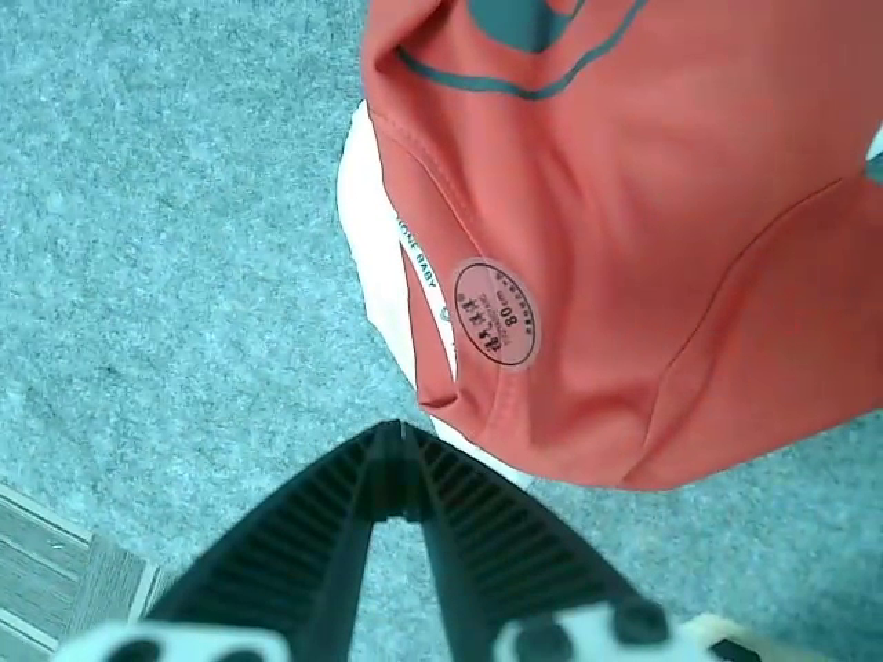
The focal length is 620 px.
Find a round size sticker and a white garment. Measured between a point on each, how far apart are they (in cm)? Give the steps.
Round size sticker: pixel (494, 309), depth ≈ 18.9 cm
White garment: pixel (375, 233), depth ≈ 22.8 cm
Difference across the image ≈ 5.0 cm
Depth difference = 22.8 - 18.9 = 3.9 cm
Straight-line distance = √(difference across the image² + depth difference²) = √(5.0² + 3.9²) = 6.3 cm
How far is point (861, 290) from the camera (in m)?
0.208
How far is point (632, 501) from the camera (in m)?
0.241
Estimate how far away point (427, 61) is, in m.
0.203
